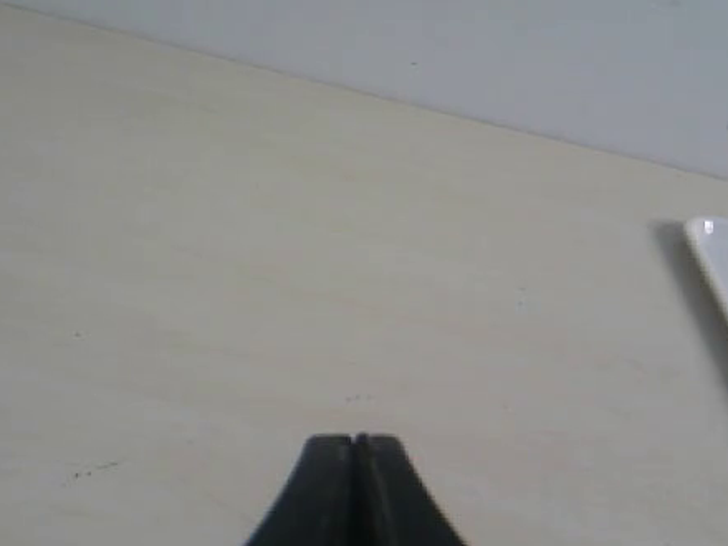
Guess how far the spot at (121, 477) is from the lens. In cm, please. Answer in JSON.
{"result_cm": 31.6}
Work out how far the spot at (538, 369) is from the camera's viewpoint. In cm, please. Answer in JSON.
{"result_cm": 42.3}
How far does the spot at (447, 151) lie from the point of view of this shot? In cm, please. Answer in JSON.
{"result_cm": 61.3}
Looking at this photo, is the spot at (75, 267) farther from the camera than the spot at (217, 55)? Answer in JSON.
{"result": false}
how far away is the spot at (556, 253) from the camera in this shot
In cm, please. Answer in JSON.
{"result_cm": 52.1}
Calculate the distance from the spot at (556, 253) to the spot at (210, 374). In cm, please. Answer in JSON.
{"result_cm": 25.2}
